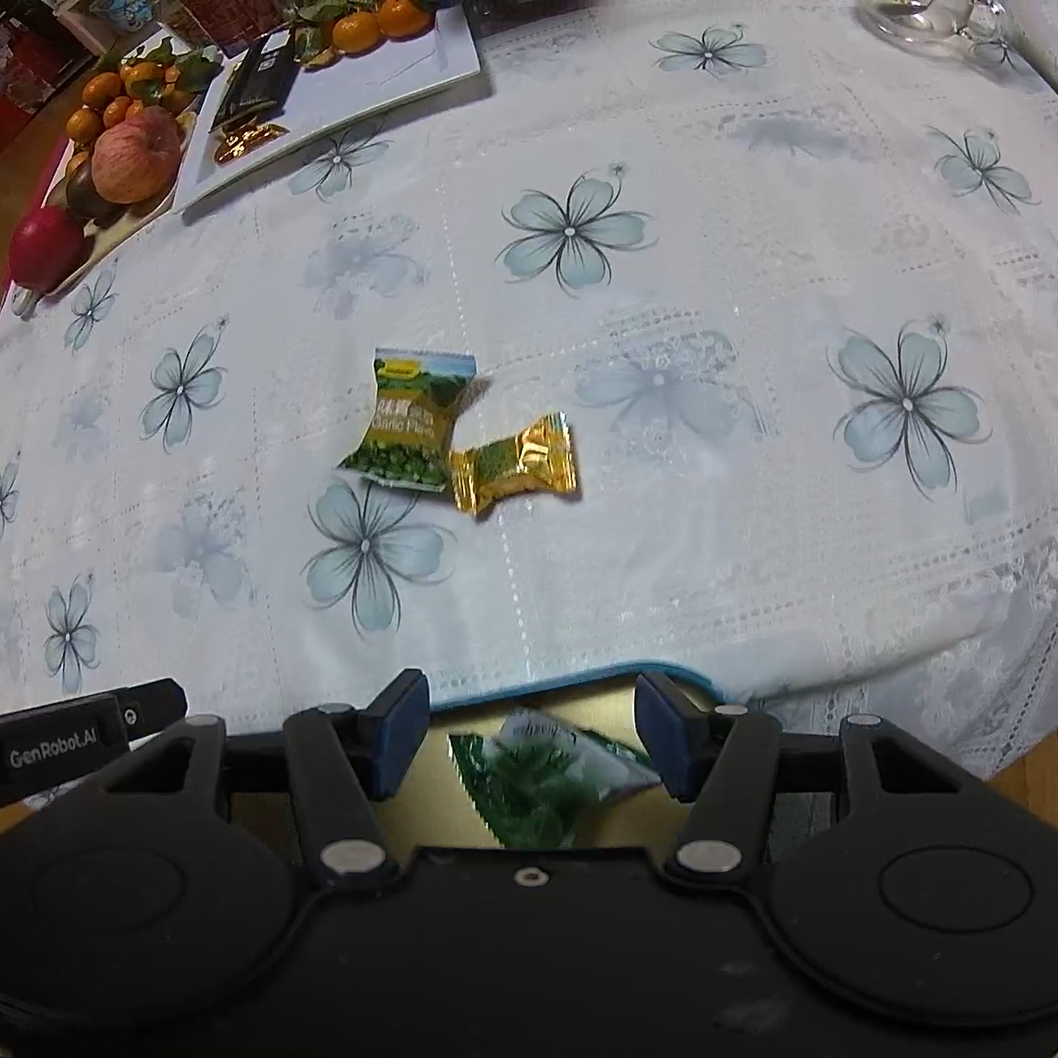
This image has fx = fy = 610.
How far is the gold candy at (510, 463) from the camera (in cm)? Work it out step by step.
Physical span ≈ 5.2 cm
Edges: (452, 477), (572, 450)
Span in pixels = √((572 - 452)² + (477 - 450)²) = 123 px
Depth = focal length · physical span / span in pixels = 610 · 5.2 / 123 = 25.8 cm
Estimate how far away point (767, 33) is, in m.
0.28
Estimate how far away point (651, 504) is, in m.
0.25
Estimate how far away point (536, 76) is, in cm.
31.2
